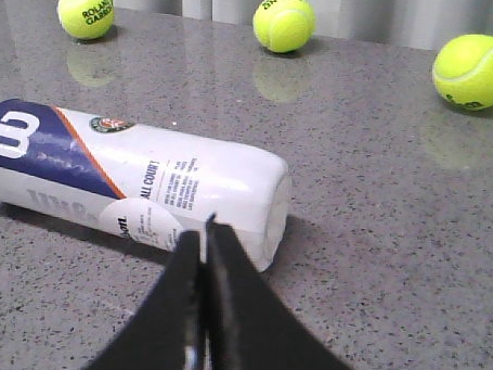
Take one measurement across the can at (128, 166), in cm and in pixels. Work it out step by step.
True size ~ 6.9 cm
Opposite edges: (114, 233), (137, 124)
Size in the image = sqrt((137 - 114)**2 + (233 - 124)**2) = 111 px
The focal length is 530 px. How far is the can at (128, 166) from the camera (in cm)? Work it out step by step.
Distance from the camera = focal length * true size / size in the image = 530 * 6.9 / 111 = 32.9 cm
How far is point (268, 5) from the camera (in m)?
0.600
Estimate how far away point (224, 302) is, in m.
0.084
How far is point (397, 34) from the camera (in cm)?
65.1
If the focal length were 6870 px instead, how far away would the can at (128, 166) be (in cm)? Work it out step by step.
Distance from the camera = focal length * true size / size in the image = 6870 * 6.9 / 111 = 427.1 cm
